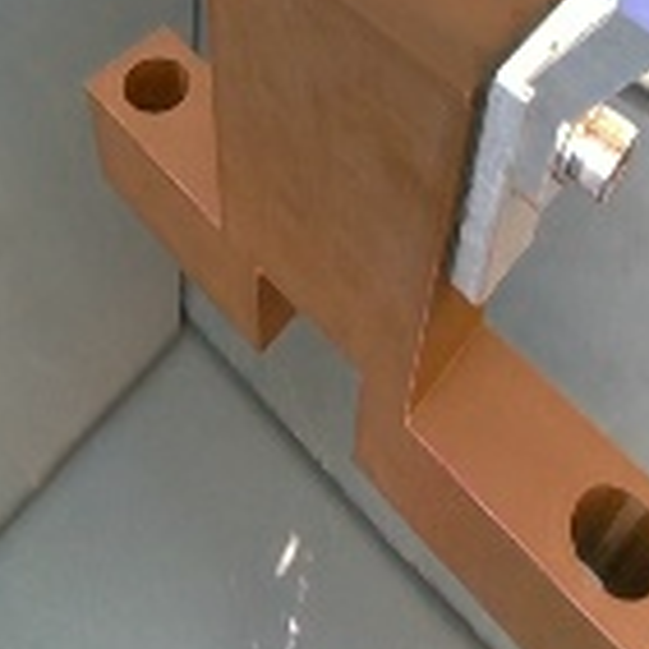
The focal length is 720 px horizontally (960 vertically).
which of point (163, 416) and point (329, 227) does the camera see from farther away
(1) point (329, 227)
(2) point (163, 416)
(2) point (163, 416)
What's the depth to point (513, 462)?
(1) 2.6 cm
(2) 4.8 cm
(3) 16.3 cm
(4) 8.9 cm
(3) 16.3 cm
Determine the distance from point (329, 227) to point (278, 490).
(1) 87.4 cm
(2) 25.7 cm
(3) 38.7 cm
(4) 58.1 cm
(2) 25.7 cm
Can you tell how far point (214, 586) is from the camera?
(1) 14.6 cm
(2) 36.8 cm
(3) 23.2 cm
(4) 9.2 cm
(2) 36.8 cm
Okay, point (430, 200) versus point (103, 453): which one's closer to the camera?
(1) point (430, 200)
(2) point (103, 453)
(1) point (430, 200)
Point (278, 490) — depth?
(1) 110.6 cm
(2) 66.0 cm
(3) 39.3 cm
(4) 185.3 cm
(3) 39.3 cm
Compute the norm of the vector from point (214, 586) to point (163, 416).
(1) 5.3 cm
(2) 12.5 cm
(3) 8.1 cm
(3) 8.1 cm
